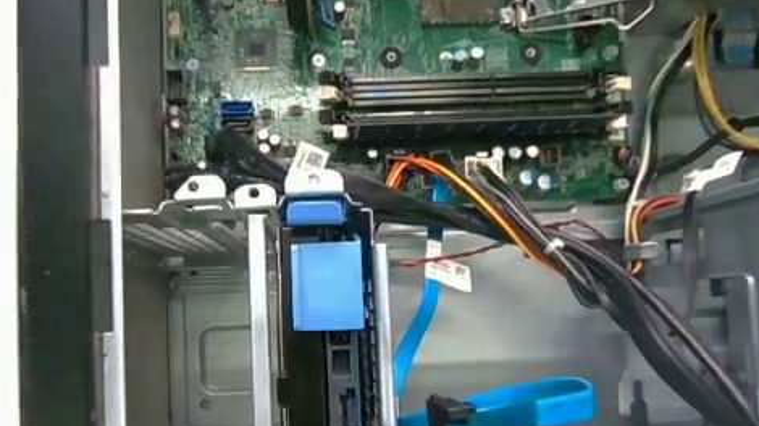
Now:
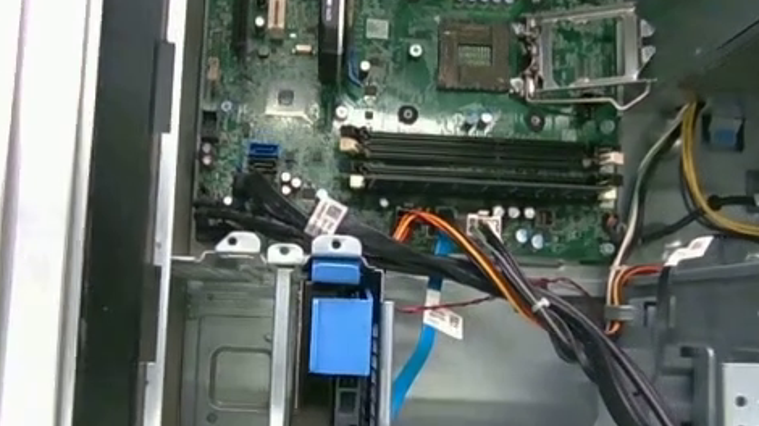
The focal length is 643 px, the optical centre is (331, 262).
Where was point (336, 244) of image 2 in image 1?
[313, 179]
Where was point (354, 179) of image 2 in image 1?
[337, 130]
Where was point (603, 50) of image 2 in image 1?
out of view
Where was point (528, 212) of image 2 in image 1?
[531, 150]
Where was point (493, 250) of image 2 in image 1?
[496, 192]
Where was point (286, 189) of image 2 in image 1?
[265, 147]
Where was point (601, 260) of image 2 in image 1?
[615, 198]
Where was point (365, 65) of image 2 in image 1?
[340, 6]
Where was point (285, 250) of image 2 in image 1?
[254, 193]
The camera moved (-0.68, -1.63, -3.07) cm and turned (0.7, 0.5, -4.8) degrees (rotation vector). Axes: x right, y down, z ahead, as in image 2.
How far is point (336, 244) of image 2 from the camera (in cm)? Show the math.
In image 1: (313, 179)
Lens distortion: small
With the camera's turn undone = (313, 179) rotated by (-0.7, -0.5, 4.8) degrees = (314, 185)
Disparity in y = 185 - 244 = -59 px
Pixels from centre = 185 - 262 = -77 px
Depth = (focal length * move down - pixels from centre * move ahead) / disparity = (643 * (-1.63) - (-77) * (-3.07)) / (-59) = (-1048.09 - 236.39) / (-59) = -1284.48 / (-59) = 21.8 cm
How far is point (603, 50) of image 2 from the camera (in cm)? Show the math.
In image 1: out of view, so can't triangulate
Estimated depth ≈ 37.9 cm
